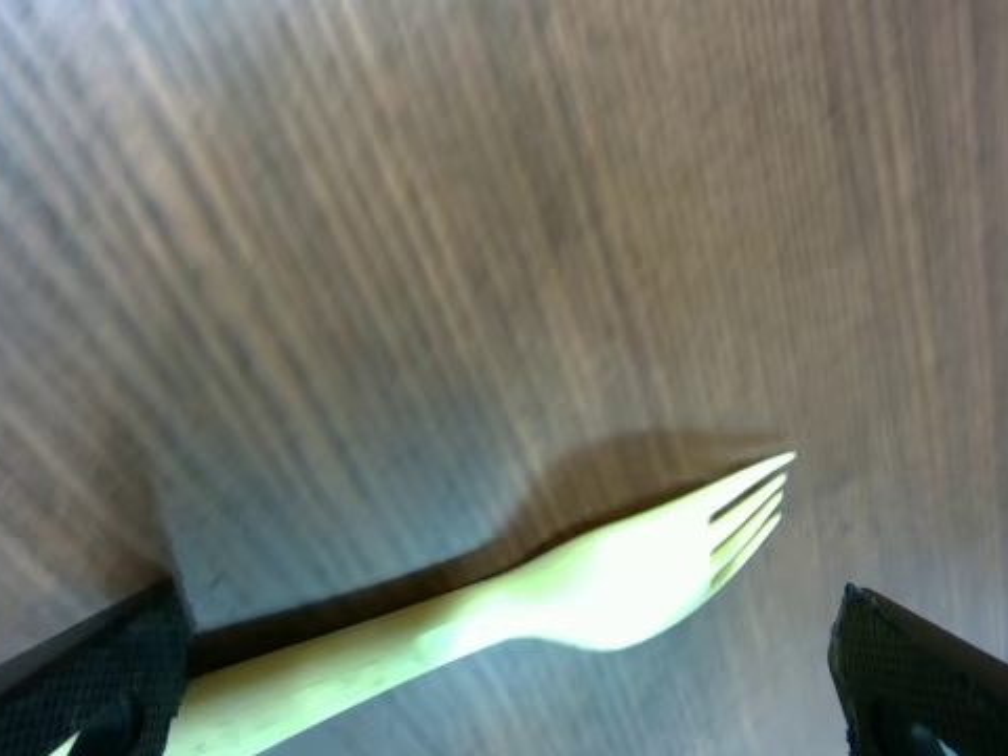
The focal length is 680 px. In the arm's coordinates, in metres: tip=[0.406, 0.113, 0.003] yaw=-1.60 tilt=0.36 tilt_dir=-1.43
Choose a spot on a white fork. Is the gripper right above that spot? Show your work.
White fork: at (595, 597)
Spot straight below the gripper: (462, 541)
Error right in the picture ≈ 0.022 m
Error up in the picture ≈ -0.012 m
Picture right, in the arm's axes = (cos(yaw), sin(yaw)) = (cos(-1.60), sin(-1.60)) = (-0.029, -1.000)
Picture up, in the arm's axes = (-sin(yaw), cos(yaw)) = (1.000, -0.029)
Move = error right × picture right + error up × picture up = 0.022 × (-0.029, -1.000) + (-0.012) × (1.000, -0.029) = (-0.013, -0.022) m
Goal = tip + move = (0.406, 0.113) + (-0.013, -0.022) = (0.393, 0.091) m
Distance to move = √((-0.013)² + (-0.022)²) = 0.026 m
Lined up (within 0.02 m)? 0.026 ≥ 0.02, so no
